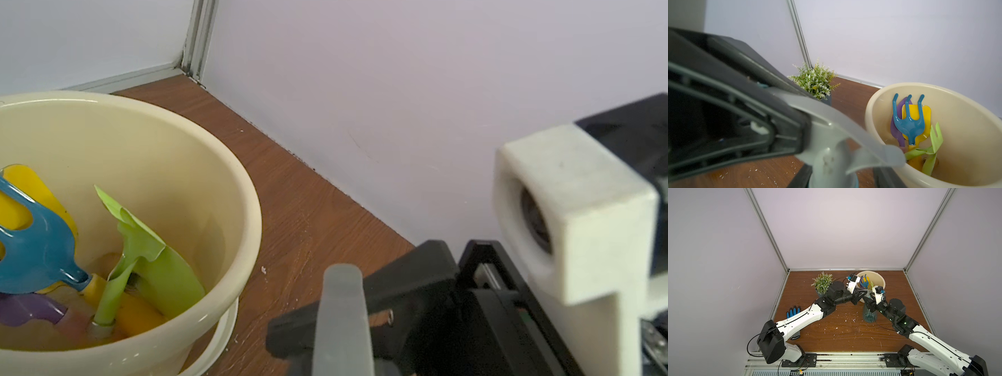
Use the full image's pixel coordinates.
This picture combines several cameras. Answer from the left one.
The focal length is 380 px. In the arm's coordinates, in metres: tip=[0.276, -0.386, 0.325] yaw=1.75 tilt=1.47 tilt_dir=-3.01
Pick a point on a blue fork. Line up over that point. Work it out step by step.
Blue fork: pixel (31, 249)
Going straight down, the gripper lands at: (338, 366)
Gap right in the image: about -0.159 m
Gap up in the image: about 0.136 m
Image right, in the arm's axes = (cos(yaw), sin(yaw)) = (cos(1.75), sin(1.75)) = (-0.178, 0.984)
Image up, in the arm's axes = (-sin(yaw), cos(yaw)) = (-0.984, -0.178)
Move = gap right * image right + gap up * image up = -0.159 * (-0.178, 0.984) + 0.136 * (-0.984, -0.178) = (-0.106, -0.181) m
Goal = tip + move = (0.276, -0.386) + (-0.106, -0.181) = (0.170, -0.567) m
Length of the move = sqrt((-0.106)^2 + (-0.181)^2) = 0.210 m
Lined up before moving (within 0.02 m)? 0.210 >= 0.02, so no
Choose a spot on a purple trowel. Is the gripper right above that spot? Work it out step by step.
Purple trowel: pixel (0, 300)
Going straight down, the gripper lands at: (338, 366)
Gap right in the image: about -0.163 m
Gap up in the image: about 0.109 m
Image right, in the arm's axes = (cos(yaw), sin(yaw)) = (cos(1.75), sin(1.75)) = (-0.178, 0.984)
Image up, in the arm's axes = (-sin(yaw), cos(yaw)) = (-0.984, -0.178)
Move = gap right * image right + gap up * image up = -0.163 * (-0.178, 0.984) + 0.109 * (-0.984, -0.178) = (-0.078, -0.180) m
Goal = tip + move = (0.276, -0.386) + (-0.078, -0.180) = (0.198, -0.566) m
Length of the move = sqrt((-0.078)^2 + (-0.180)^2) = 0.196 m
Lined up (within 0.02 m)? 0.196 >= 0.02, so no
